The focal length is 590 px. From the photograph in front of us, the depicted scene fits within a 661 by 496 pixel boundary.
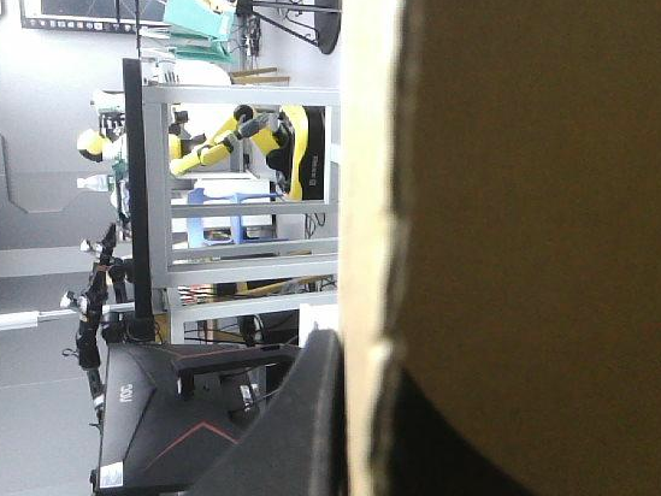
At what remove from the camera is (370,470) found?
0.08 m

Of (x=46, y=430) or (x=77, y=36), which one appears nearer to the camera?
(x=46, y=430)

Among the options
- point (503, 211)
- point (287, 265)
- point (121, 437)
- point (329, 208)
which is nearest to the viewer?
point (503, 211)

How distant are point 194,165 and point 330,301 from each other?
5.906ft

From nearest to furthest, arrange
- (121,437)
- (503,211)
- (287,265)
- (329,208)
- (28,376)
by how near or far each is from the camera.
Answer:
(503,211) < (121,437) < (287,265) < (329,208) < (28,376)

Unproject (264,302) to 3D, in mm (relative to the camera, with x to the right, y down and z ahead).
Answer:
(-227, 187, 2059)

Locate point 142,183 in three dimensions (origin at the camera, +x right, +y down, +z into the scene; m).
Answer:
(-0.537, -0.186, 1.716)

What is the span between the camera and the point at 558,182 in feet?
0.27

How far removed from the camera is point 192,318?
6.551ft

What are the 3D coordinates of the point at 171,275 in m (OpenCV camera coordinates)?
(-0.492, 0.083, 1.869)

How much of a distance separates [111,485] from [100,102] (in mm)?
1873

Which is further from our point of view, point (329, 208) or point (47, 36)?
point (47, 36)

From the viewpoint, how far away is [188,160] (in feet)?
11.19

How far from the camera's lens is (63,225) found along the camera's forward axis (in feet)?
18.05

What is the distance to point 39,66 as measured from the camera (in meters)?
5.18

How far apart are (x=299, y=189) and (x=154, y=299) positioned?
1695 mm

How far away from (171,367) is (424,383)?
65.29 inches

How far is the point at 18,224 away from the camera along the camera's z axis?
5.40 metres

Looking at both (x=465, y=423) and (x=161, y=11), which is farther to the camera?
(x=161, y=11)

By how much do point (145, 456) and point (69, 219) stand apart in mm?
4601

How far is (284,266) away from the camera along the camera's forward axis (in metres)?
2.02

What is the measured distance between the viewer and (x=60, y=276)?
5.37 meters

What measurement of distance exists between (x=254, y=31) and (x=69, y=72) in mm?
1745
